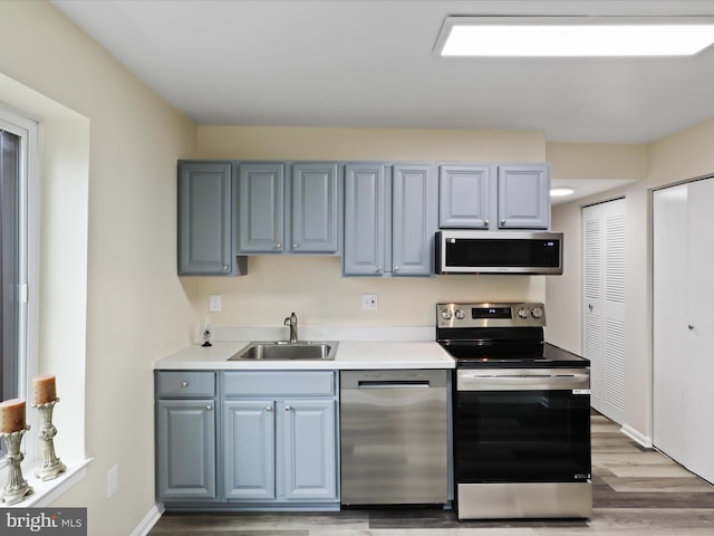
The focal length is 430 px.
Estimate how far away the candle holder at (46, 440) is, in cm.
164.7
